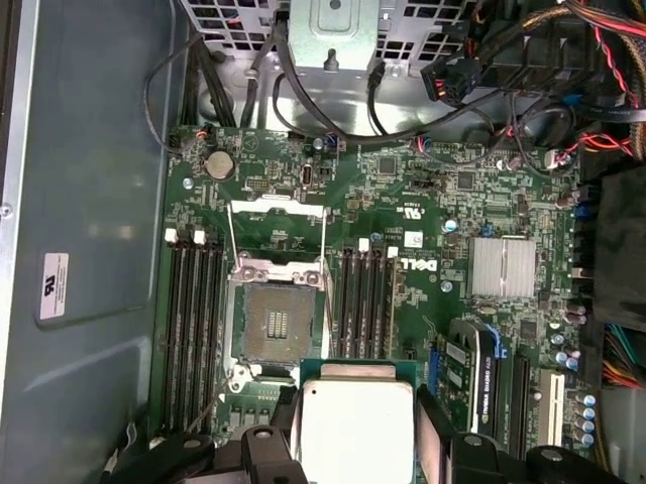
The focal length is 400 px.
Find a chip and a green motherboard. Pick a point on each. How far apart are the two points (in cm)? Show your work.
Chip: at (465, 176), depth ≈ 29.3 cm
Green motherboard: at (442, 257), depth ≈ 29.2 cm
Offset in the image plane ≈ 6.2 cm
Depth offset = 29.3 - 29.2 = 0.1 cm
Distance = sqrt(offset in the image plane^2 + depth offset^2) = sqrt(6.2^2 + 0.1^2) = 6.2 cm
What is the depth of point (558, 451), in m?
0.104
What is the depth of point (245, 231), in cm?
29.4
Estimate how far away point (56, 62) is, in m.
0.165
